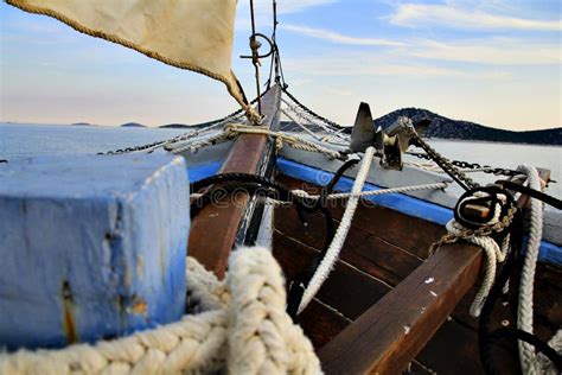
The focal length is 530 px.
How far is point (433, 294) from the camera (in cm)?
157.5
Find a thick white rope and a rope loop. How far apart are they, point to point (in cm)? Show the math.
Thick white rope: pixel (349, 194), depth ≈ 225.6 cm
Rope loop: pixel (483, 207), depth ≈ 190.3 cm
Gap in the image plane ≈ 43.4 cm
Depth gap = 225.6 − 190.3 = 35.3 cm
Straight-line distance = √(gap in the image plane² + depth gap²) = √(43.4² + 35.3²) = 55.9 cm
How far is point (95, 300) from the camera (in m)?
0.909
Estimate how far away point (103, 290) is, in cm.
90.3
